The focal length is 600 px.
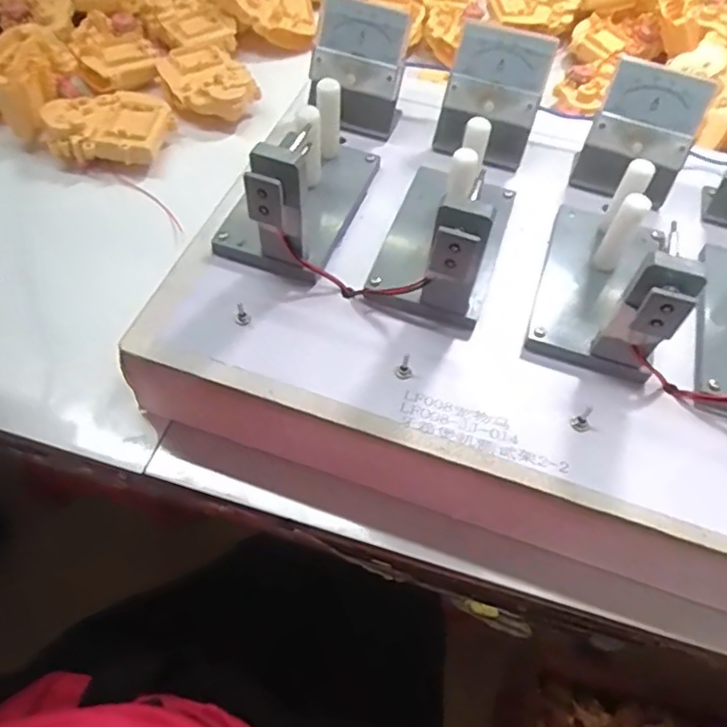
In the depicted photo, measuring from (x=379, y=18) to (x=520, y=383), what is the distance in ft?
0.85

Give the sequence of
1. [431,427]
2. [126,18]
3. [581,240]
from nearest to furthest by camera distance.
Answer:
1. [431,427]
2. [581,240]
3. [126,18]

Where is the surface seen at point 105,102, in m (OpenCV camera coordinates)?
(-0.212, -0.214, 0.490)

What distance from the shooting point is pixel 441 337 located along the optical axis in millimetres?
342

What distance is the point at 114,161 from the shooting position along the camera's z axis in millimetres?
493

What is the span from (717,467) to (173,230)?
404 mm

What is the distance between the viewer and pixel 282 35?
0.58 meters

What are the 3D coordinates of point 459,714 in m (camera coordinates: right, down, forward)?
(0.145, 0.532, 0.906)

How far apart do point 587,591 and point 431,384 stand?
161 mm

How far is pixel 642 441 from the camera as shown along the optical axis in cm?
31.6

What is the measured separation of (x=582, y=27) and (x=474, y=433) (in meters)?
0.51

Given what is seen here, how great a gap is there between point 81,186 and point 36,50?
0.342 feet

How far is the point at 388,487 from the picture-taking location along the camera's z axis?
0.35m

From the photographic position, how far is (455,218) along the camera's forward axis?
0.921 feet

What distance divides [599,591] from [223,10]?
58.3cm

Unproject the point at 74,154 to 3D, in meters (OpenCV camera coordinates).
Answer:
(-0.233, -0.168, 0.483)

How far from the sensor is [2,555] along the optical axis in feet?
3.51

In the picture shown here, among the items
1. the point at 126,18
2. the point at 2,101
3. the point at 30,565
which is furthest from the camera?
the point at 30,565

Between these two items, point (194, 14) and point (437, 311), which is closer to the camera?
point (437, 311)

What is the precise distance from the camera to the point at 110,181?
19.34 inches

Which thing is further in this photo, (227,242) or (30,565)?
(30,565)

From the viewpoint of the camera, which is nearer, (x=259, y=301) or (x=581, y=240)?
(x=259, y=301)

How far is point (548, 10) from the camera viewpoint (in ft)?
2.06
